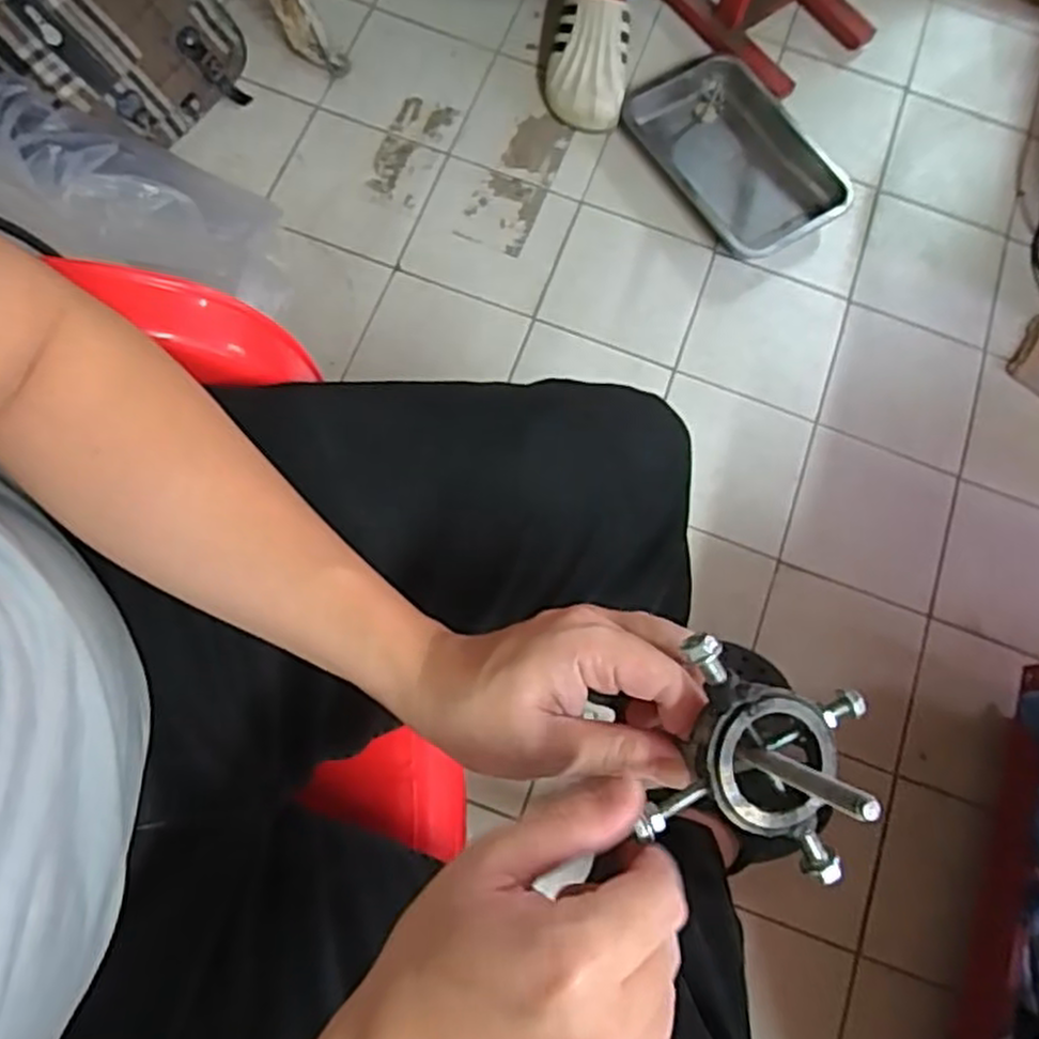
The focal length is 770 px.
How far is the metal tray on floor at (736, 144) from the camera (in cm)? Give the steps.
Endpoints: (667, 71), (805, 235)
Physical size ≈ 30.5 cm
Apparent size = √((805 − 667)² + (235 − 71)²) = 214 px
Depth = focal length × physical size ÷ apparent size = 770 × 30.5 ÷ 214 = 109.7 cm
